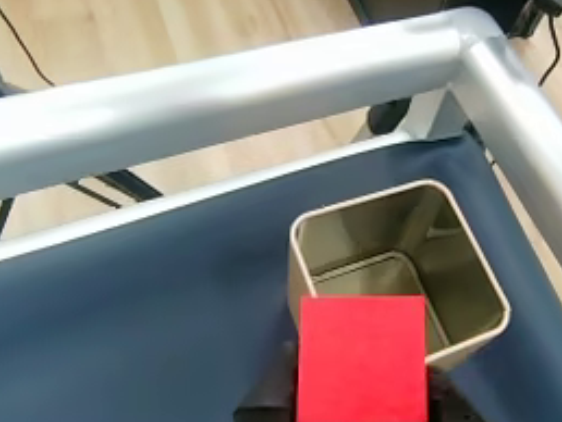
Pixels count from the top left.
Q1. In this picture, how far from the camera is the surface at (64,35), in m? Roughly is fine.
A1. Its depth is about 1.47 metres.

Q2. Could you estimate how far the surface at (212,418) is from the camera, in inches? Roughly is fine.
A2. Its depth is about 11 inches.

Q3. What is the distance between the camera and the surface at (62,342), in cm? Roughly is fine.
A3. Around 29 centimetres.

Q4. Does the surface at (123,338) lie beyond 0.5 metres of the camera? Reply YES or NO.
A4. NO.

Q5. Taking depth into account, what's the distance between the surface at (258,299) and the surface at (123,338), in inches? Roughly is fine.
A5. Close to 3 inches.

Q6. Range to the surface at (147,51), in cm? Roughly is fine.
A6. Estimated at 146 centimetres.

